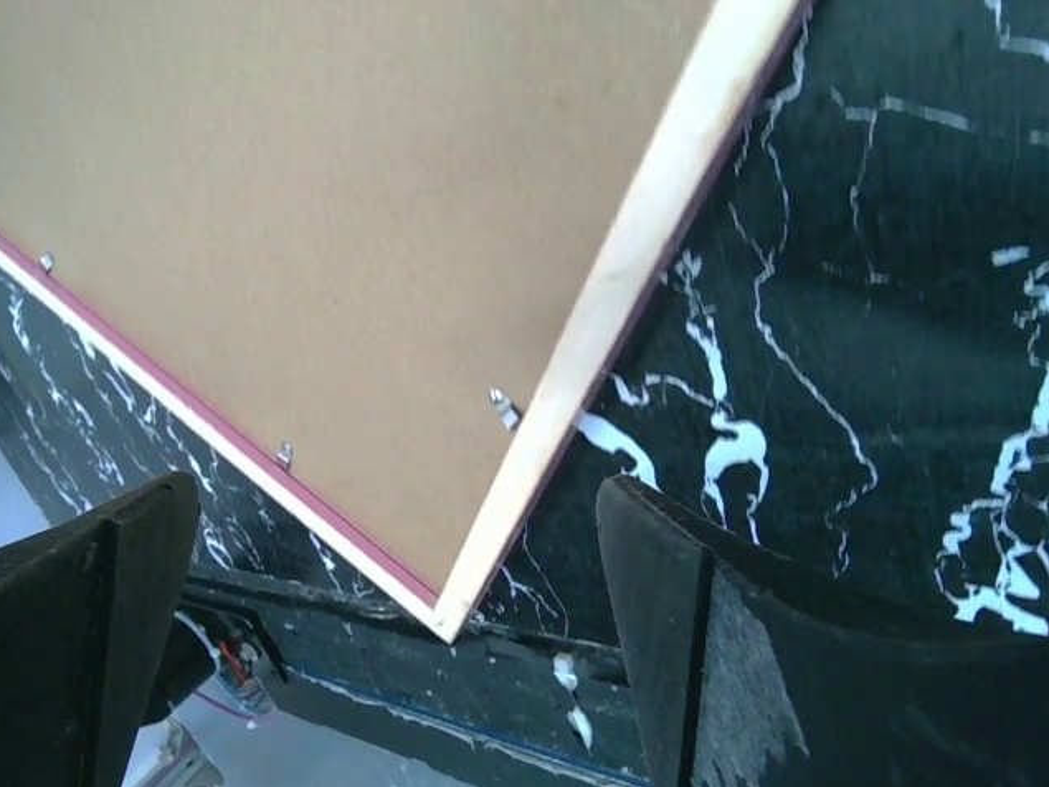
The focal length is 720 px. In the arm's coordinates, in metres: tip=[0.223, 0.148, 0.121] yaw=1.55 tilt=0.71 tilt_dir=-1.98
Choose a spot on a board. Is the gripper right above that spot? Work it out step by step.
Board: at (339, 202)
Where the gripper would land: (606, 310)
Gap right in the image ≈ -0.114 m
Gap up in the image ≈ 0.005 m
Image right, in the arm's axes = (cos(yaw), sin(yaw)) = (cos(1.55), sin(1.55)) = (0.021, 1.000)
Image up, in the arm's axes = (-sin(yaw), cos(yaw)) = (-1.000, 0.021)
Move = gap right * image right + gap up * image up = -0.114 * (0.021, 1.000) + 0.005 * (-1.000, 0.021) = (-0.007, -0.114) m
Goal = tip + move = (0.223, 0.148) + (-0.007, -0.114) = (0.216, 0.034) m
Distance to move = sqrt((-0.007)^2 + (-0.114)^2) = 0.114 m
Lined up (within 0.02 m)? 0.114 >= 0.02, so no
